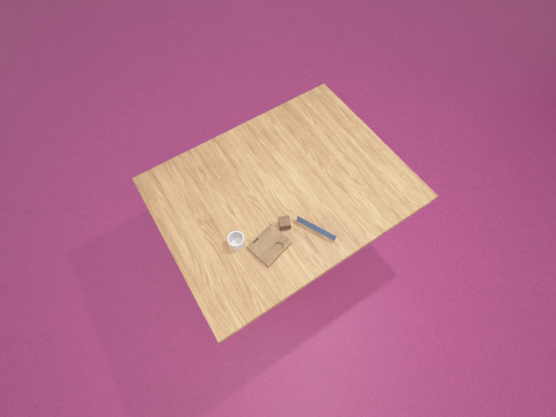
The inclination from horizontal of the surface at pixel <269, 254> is 0 degrees.
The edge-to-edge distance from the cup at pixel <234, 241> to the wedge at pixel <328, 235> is 0.20 m.
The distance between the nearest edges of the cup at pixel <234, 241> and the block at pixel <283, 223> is 0.13 m.
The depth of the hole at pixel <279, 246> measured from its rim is 0.01 m.
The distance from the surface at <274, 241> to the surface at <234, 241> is 0.14 m.
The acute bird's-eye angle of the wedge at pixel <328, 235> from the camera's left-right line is 31 degrees.
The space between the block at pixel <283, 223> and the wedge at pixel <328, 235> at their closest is 0.03 m.
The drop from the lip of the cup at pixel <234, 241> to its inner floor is 0.05 m.
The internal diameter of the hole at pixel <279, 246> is 0.03 m.
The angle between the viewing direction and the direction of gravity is 27 degrees.
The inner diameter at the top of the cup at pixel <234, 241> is 0.05 m.
